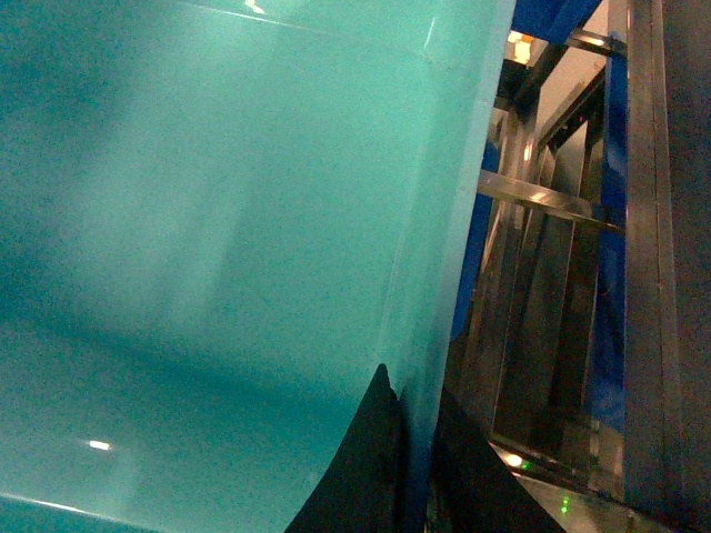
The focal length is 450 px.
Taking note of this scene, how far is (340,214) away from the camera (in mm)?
181

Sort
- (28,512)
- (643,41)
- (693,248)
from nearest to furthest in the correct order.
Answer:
(28,512)
(693,248)
(643,41)

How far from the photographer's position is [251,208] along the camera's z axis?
18.3 centimetres

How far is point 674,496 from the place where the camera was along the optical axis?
0.816 feet

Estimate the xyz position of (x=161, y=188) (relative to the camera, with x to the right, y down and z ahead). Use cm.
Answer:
(-8.5, -3.7, 18.8)

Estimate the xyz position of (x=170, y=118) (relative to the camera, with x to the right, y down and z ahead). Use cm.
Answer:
(-8.4, -6.9, 19.4)

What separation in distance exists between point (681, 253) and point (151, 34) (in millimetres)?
342

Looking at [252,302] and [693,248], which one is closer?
[252,302]

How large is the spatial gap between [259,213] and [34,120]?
11.0 cm

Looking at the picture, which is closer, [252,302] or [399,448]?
[399,448]

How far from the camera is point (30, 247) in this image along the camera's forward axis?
180mm

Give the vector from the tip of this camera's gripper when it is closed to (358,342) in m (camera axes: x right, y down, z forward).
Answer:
(-0.011, 0.002, 0.069)

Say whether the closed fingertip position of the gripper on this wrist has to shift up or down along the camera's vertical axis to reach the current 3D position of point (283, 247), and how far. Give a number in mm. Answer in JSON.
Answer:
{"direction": "up", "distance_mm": 35}

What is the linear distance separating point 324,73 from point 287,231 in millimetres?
73

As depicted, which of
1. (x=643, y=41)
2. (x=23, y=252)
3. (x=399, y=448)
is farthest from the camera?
(x=643, y=41)

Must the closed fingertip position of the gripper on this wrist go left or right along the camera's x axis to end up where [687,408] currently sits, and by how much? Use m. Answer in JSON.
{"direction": "right", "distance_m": 0.179}

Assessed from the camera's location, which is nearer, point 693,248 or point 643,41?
point 693,248

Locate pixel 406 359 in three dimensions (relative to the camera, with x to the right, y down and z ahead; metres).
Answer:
(0.008, 0.017, 0.089)

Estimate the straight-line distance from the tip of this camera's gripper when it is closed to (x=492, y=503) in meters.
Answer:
0.040

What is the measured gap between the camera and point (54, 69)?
0.649 ft

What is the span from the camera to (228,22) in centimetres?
20.1

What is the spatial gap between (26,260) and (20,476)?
82 mm

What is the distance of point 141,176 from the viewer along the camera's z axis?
0.621 feet

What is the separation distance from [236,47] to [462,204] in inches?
6.54

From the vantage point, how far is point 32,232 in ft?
0.597

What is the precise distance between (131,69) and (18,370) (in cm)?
13.5

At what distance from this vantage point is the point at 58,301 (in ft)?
0.577
